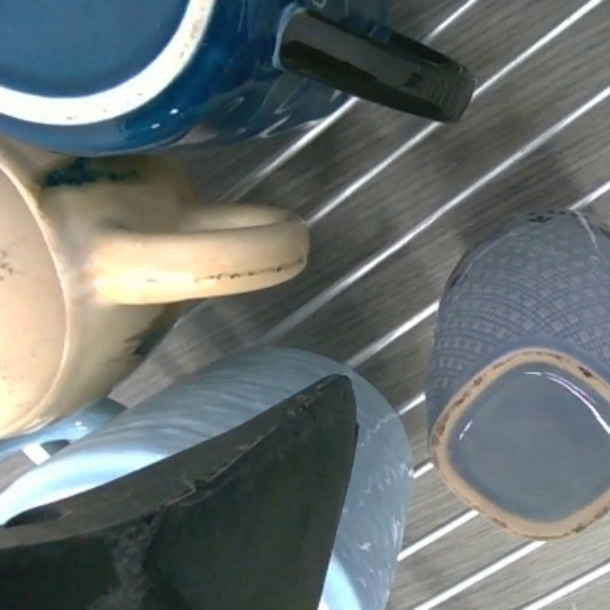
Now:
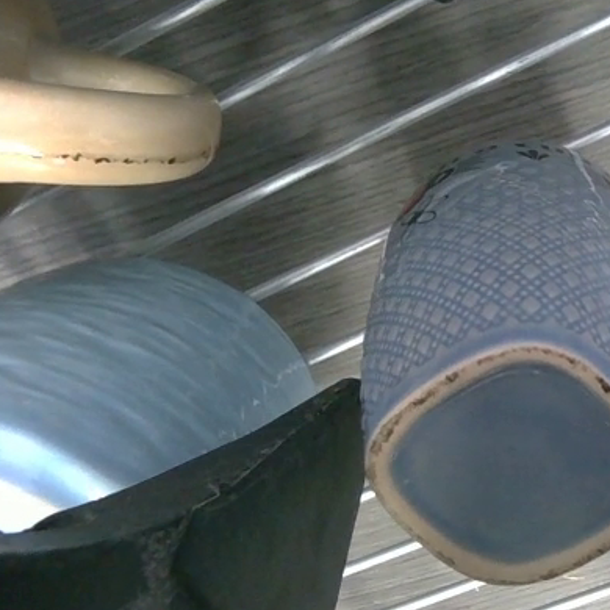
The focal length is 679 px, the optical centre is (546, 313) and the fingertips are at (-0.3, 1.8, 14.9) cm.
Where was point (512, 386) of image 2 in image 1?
[522, 383]
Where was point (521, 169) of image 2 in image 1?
[529, 232]
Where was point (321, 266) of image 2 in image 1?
[397, 333]
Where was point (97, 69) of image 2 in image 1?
[222, 214]
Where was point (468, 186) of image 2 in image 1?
[490, 251]
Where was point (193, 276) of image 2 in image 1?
[303, 354]
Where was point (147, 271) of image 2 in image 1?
[270, 355]
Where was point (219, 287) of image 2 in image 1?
[323, 360]
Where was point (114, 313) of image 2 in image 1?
[251, 385]
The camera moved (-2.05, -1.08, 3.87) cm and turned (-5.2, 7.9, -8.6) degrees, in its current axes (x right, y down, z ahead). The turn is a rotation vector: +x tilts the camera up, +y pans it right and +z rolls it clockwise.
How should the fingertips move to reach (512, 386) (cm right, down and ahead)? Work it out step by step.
In image 1: (522, 383)
Lens distortion: small
Without the rotation = (522, 383) rotated by (5.2, -7.9, 8.6) degrees = (422, 310)
Parallax in x = 422 − 512 = -90 px
Pixels from centre = 422 − 546 = -124 px
Depth = (focal length × move right − pixels from centre × move ahead) / parallax = (679 × (-2.05) − (-124) × 3.87) / (-90) = (-1391.95 − (-479.88)) / (-90) = -912.07 / (-90) = 10.1 cm
Right of the camera = (x − centre x) × depth / focal length = (512 − 546) × 10.1 / 679 = -0.5 cm
Down from the camera = (y − centre y) × depth / focal length = (386 − 313) × 10.1 / 679 = 1.1 cm
From the fingertips = (right, down, depth) − fingertips = (-0.5, 1.1, 10.1) − (-0.3, 1.8, 14.9) = (-0.2, -0.7, -4.8) cm
Between the fingers? no
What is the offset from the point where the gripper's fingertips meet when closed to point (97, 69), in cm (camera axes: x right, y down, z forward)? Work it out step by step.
In image 1: (222, 214)
Lens distortion: too large to triangulate
Depth ≈ 13.9 cm
Right of the camera ≈ -9.3 cm
Down from the camera ≈ -5.1 cm
From the fingertips = (right, down, depth) − fingertips = (-9.3, -5.1, 13.9) − (-0.3, 1.8, 14.9) = (-9.0, -6.9, -1.0) cm
Between the fingers? no
